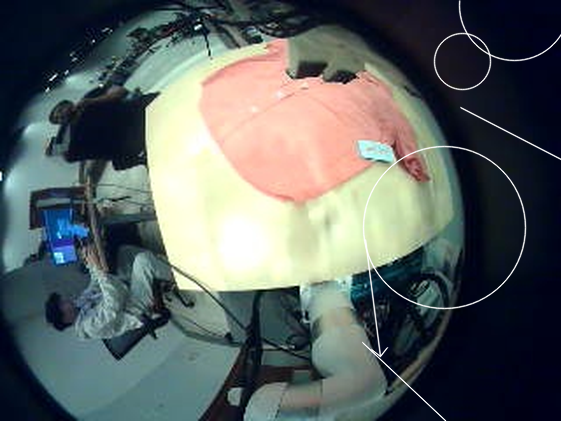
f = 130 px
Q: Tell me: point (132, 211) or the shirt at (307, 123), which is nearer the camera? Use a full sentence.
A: For point (132, 211) versus the shirt at (307, 123), closer to the camera is the shirt at (307, 123).
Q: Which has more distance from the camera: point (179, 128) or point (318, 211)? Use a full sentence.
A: As for point (318, 211) and point (179, 128), the farther away is point (179, 128).
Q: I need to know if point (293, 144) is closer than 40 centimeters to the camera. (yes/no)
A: Yes.
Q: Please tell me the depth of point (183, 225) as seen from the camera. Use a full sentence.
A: The z-distance from the camera to point (183, 225) is 35.3 centimeters.
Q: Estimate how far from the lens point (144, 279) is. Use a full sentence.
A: Point (144, 279) has a depth from the camera of 81.3 centimeters.
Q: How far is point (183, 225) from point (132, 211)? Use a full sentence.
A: A straight line from point (183, 225) to point (132, 211) would be 177.0 centimeters long.
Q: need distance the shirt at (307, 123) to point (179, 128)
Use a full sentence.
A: In the real scene, the shirt at (307, 123) and point (179, 128) are separated by 33.9 centimeters, point to point.
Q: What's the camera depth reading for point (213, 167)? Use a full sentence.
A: Along the camera's viewing axis, point (213, 167) is 28.9 centimeters out.
